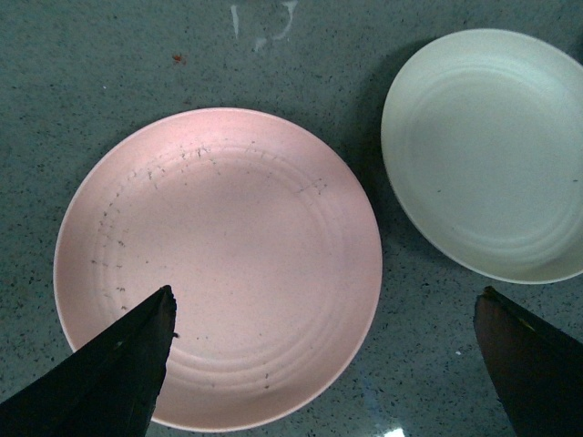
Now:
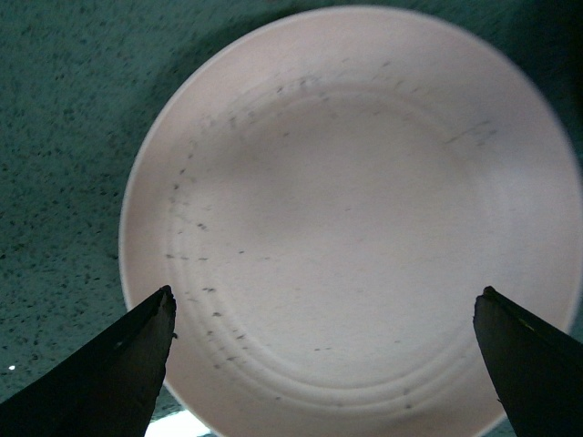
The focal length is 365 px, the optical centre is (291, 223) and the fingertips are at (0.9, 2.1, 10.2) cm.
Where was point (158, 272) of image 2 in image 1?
[84, 272]
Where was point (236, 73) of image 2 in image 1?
[153, 143]
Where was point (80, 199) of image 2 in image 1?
[38, 223]
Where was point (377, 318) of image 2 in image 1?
[245, 315]
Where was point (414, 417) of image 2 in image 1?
[270, 394]
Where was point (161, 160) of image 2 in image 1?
[96, 195]
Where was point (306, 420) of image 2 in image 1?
[185, 395]
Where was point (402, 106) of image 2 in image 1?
[265, 168]
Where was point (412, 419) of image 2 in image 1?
[268, 395]
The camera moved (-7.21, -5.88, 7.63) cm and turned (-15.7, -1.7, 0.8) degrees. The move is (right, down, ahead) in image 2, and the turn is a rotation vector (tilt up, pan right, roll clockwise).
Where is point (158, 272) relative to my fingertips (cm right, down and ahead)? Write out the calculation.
Same point in image 1: (84, 272)
Lens distortion: small
Without the rotation = (84, 272) rotated by (15.7, 1.7, -0.8) degrees = (98, 174)
Disparity in y = 174 - 272 = -98 px
Pixels from centre = 174 - 223 = -49 px
Depth = (focal length · move down - pixels from centre · move ahead) / disparity = (365 · (-5.88) - (-49) · 7.63) / (-98) = (-2146.2 - (-373.87)) / (-98) = -1772.33 / (-98) = 18.1 cm
Right of the camera = (x - centre x) · depth / focal length = (158 - 291) · 18.1 / 365 = -6.6 cm
Down from the camera = (y - centre y) · depth / focal length = (272 - 223) · 18.1 / 365 = 2.4 cm
From the fingertips = (right, down, depth) - fingertips = (-6.6, 2.4, 18.1) - (0.9, 2.1, 10.2) = (-7.5, 0.3, 7.9) cm
If I closed now, would that point be between the fingertips? no
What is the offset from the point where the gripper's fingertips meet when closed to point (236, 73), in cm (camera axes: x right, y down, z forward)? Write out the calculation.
Same point in image 1: (153, 143)
Lens distortion: small
Without the rotation = (153, 143) rotated by (15.7, 1.7, -0.8) degrees = (150, 32)
Disparity in x = 150 - 236 = -86 px
Pixels from centre = 150 - 291 = -141 px
Depth = (focal length · move right - pixels from centre · move ahead) / disparity = (365 · (-7.21) - (-141) · 7.63) / (-86) = (-2631.65 - (-1075.83)) / (-86) = -1555.82 / (-86) = 18.1 cm
Right of the camera = (x - centre x) · depth / focal length = (236 - 291) · 18.1 / 365 = -2.7 cm
Down from the camera = (y - centre y) · depth / focal length = (73 - 223) · 18.1 / 365 = -7.4 cm
From the fingertips = (right, down, depth) - fingertips = (-2.7, -7.4, 18.1) - (0.9, 2.1, 10.2) = (-3.6, -9.5, 7.9) cm
If I closed now, would that point be between the fingertips? no
